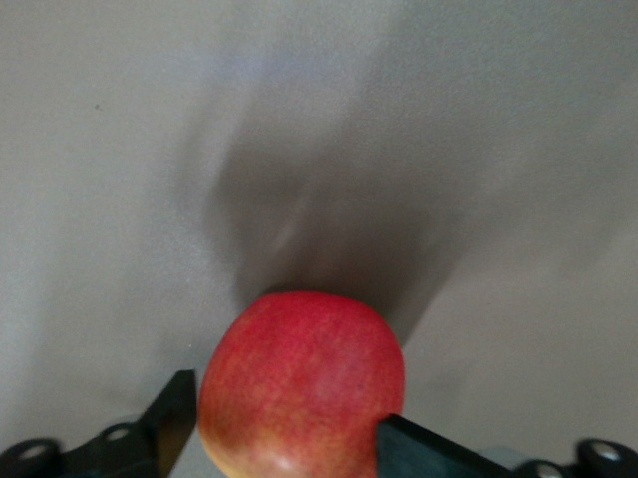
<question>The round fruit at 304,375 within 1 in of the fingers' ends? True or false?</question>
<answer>False.</answer>
